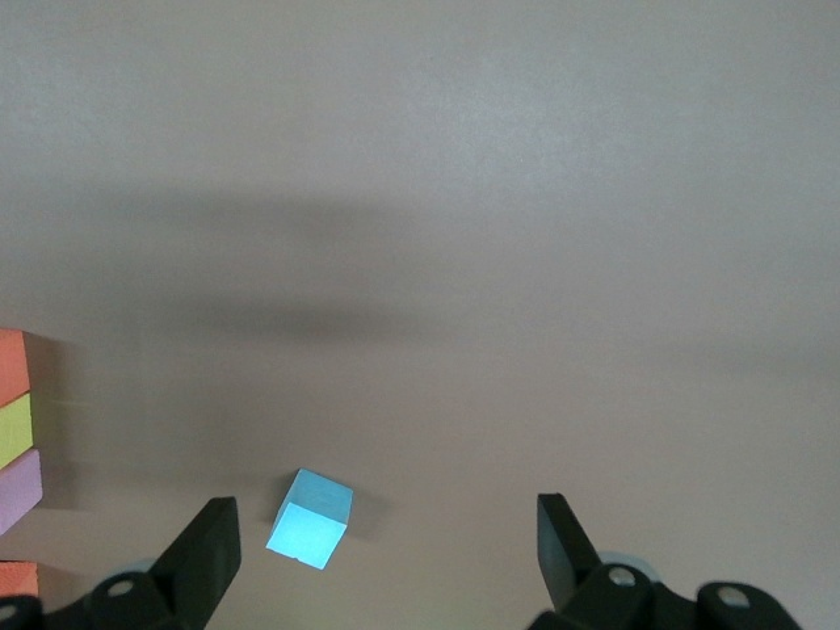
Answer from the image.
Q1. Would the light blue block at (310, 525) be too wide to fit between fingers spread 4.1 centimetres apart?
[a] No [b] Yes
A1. b

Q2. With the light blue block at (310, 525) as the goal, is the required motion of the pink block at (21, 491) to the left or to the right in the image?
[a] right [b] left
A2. a

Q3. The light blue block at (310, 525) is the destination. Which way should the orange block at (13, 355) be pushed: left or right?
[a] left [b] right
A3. b

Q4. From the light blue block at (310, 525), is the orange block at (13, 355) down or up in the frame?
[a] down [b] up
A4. b

